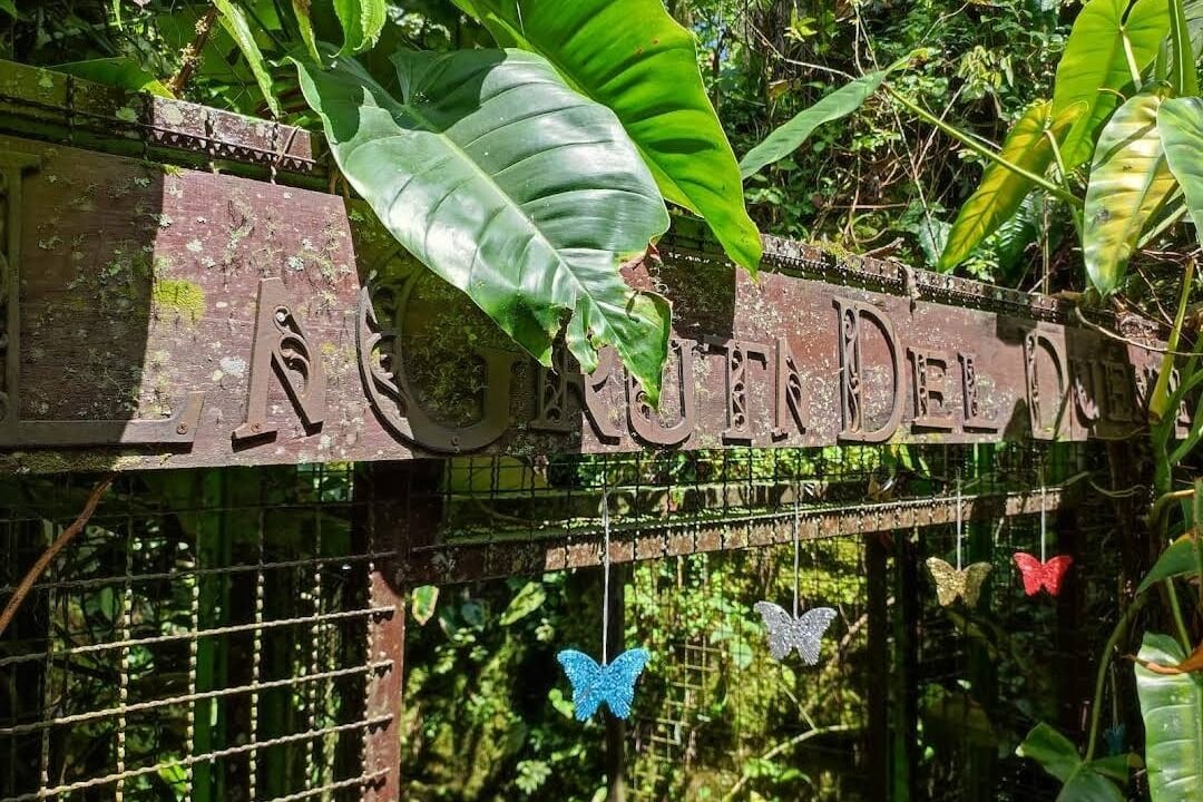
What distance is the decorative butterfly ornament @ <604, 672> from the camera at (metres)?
1.241 metres
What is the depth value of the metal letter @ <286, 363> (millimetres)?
1044 millimetres
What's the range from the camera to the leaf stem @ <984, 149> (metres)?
1.778 metres
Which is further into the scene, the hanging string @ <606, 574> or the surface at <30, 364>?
The hanging string @ <606, 574>
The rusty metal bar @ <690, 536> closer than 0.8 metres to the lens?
Nope
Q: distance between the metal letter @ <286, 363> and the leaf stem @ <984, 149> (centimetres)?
115.5 centimetres
